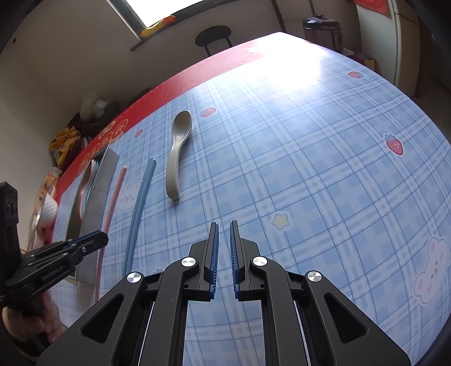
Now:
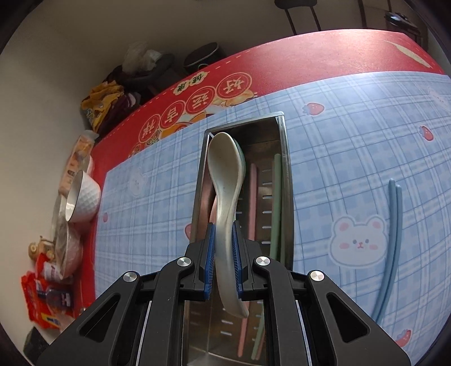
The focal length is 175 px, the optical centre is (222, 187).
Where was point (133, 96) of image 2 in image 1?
[86, 140]
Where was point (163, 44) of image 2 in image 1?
[110, 93]
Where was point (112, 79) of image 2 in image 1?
[72, 125]
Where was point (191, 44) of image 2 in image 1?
[132, 91]
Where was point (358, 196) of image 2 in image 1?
[133, 173]
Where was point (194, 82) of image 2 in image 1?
[108, 129]
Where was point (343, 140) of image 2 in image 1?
[140, 146]
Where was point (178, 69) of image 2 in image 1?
hidden
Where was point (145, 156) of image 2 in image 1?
[78, 180]
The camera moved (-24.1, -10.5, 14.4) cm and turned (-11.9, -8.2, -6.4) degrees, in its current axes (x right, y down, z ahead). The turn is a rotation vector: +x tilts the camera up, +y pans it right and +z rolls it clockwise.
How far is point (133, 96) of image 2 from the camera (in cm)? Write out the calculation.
Same point in image 1: (86, 140)
Lens distortion: too large to triangulate
Depth by eye ≈ 68.0 cm
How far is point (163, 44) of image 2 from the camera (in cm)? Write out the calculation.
Same point in image 1: (110, 93)
Lens distortion: too large to triangulate
Depth by eye ≈ 75.2 cm
